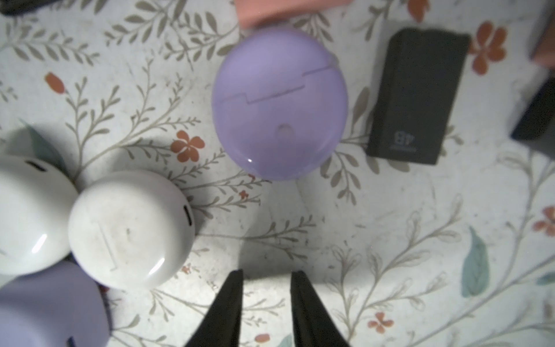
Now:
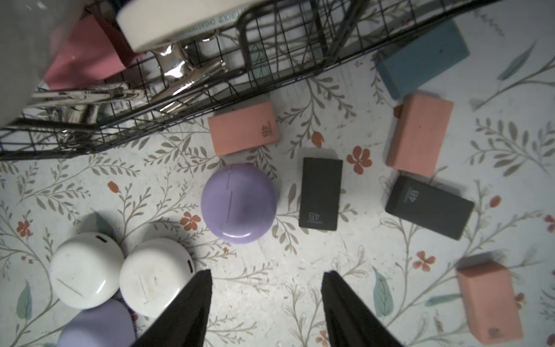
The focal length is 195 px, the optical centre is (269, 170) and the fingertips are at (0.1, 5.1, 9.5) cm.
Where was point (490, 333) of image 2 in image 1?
out of view
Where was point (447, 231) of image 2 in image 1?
out of view
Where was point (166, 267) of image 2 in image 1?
[146, 213]
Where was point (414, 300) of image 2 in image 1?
[521, 275]
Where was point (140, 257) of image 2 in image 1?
[102, 195]
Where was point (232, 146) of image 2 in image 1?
[269, 1]
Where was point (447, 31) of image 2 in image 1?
out of view
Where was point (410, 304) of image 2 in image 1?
[514, 281]
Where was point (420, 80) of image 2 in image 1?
out of view
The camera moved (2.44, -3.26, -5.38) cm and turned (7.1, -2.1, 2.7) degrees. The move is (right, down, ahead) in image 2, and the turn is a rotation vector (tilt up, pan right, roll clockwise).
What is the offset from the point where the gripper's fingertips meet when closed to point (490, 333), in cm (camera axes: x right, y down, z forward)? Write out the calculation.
Match in image 1: out of view, so can't triangulate
Estimated depth ≈ 12.4 cm
Right of the camera ≈ 14.1 cm
Down from the camera ≈ 9.7 cm
From the fingertips = (right, down, depth) − fingertips = (14.1, 9.7, 12.4) − (0.1, 5.1, 9.5) = (14.0, 4.6, 2.9) cm
Between the fingers? no
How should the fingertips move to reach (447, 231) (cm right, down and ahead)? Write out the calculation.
Match in image 1: out of view, so can't triangulate
Estimated depth ≈ 12.3 cm
Right of the camera ≈ 11.3 cm
Down from the camera ≈ 3.7 cm
From the fingertips = (right, down, depth) − fingertips = (11.3, 3.7, 12.3) − (0.1, 5.1, 9.5) = (11.2, -1.4, 2.8) cm
Between the fingers? no
